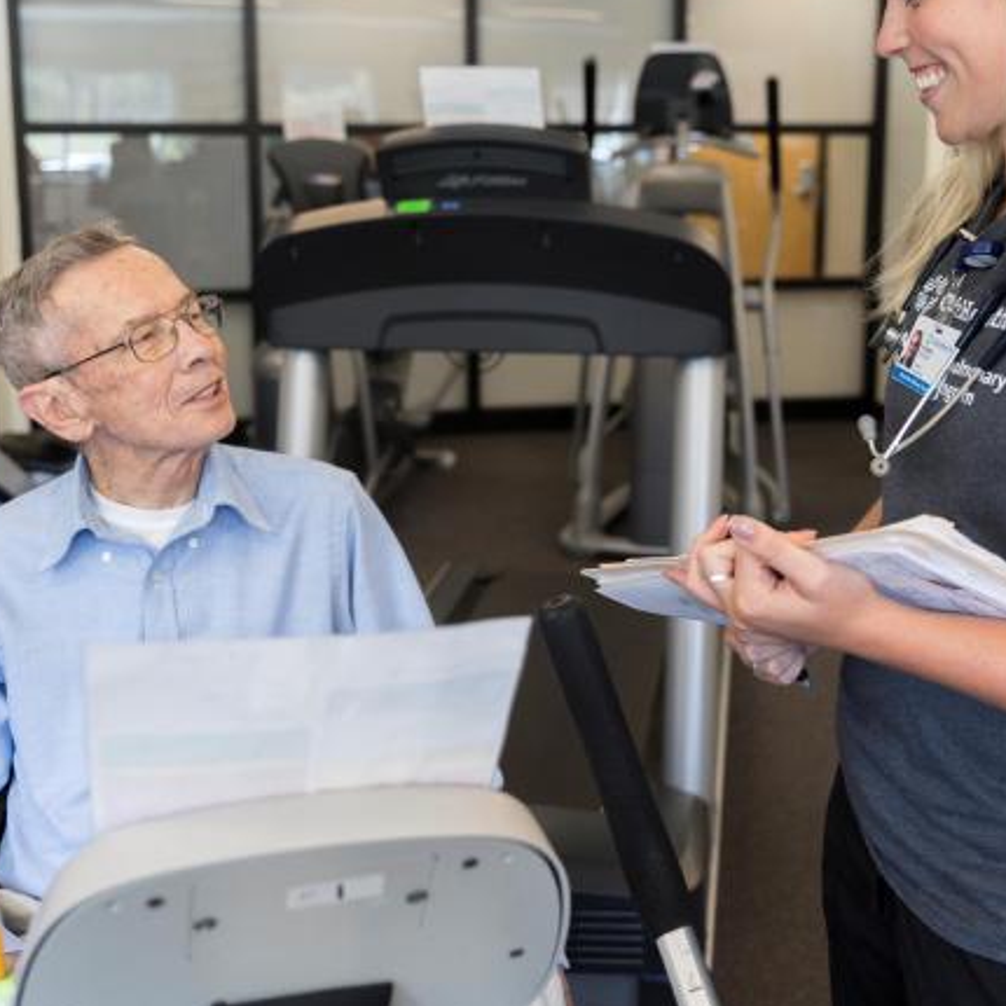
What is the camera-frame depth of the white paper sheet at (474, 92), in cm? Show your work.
Edge pixels: (419, 97), (544, 97)
Actual size across the line of sight: about 24.7 cm
Apparent size = 544 - 419 = 125 px
Focal length: about 1460 px
Depth = focal length * actual size / apparent size = 1460 * 24.7 / 125 = 288.5 cm
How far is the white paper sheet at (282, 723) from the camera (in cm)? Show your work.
Edge pixels: (88, 740), (513, 709)
Actual size across the line of sight: about 25.1 cm
Apparent size = sqrt((513 - 88)^2 + (740 - 709)^2) = 426 px
Depth = focal length * actual size / apparent size = 1460 * 25.1 / 426 = 86.0 cm
